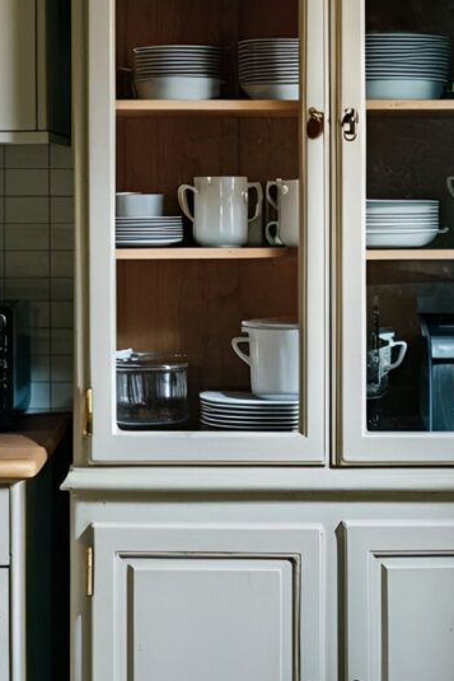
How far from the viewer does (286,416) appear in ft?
7.36

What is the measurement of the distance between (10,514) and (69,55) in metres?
0.96

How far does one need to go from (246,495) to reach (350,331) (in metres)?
0.34

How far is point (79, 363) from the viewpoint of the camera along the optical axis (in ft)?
7.39

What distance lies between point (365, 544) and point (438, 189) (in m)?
0.64

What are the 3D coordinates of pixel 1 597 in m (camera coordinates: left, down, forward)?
(0.40, 0.45, 2.23)

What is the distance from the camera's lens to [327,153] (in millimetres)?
2185

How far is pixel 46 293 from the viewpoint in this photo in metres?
2.71

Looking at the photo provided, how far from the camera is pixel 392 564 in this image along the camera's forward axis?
2.21 meters

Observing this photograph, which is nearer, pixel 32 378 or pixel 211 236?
pixel 211 236

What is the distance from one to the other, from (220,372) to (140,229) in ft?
1.01

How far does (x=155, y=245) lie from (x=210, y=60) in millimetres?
350

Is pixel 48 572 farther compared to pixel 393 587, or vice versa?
pixel 48 572

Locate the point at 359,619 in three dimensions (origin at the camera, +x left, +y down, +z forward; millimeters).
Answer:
(-234, 491, 2220)

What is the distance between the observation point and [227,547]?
2.21 meters

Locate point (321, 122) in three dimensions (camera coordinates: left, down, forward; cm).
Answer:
(-17, -38, 217)

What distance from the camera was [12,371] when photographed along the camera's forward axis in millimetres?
2443

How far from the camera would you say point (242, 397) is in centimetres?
228

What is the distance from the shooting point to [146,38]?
88.4 inches

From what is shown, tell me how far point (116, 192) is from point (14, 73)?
316 millimetres
